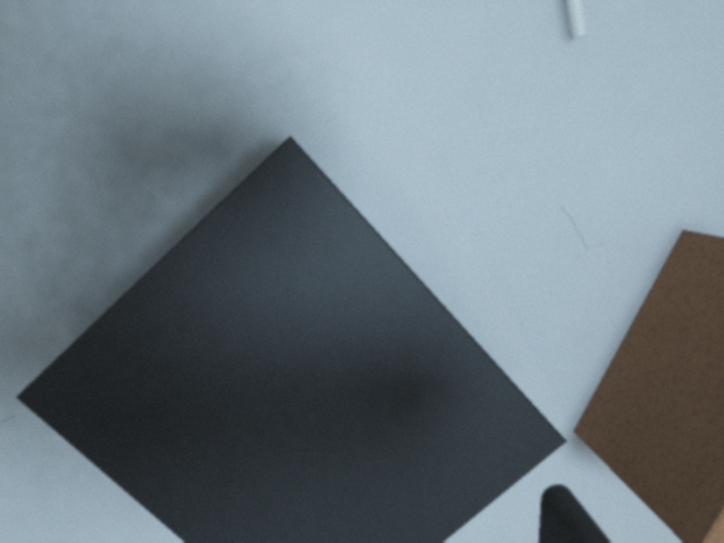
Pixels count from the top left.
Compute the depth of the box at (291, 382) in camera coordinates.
0.171 metres
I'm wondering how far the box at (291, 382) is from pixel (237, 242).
0.047 metres
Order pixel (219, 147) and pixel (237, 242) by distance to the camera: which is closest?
Pixel (237, 242)
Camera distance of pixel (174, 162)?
0.201 metres
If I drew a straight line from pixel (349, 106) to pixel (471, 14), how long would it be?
0.055 metres
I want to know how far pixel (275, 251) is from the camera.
0.162 metres
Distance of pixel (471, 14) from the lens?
0.203 metres
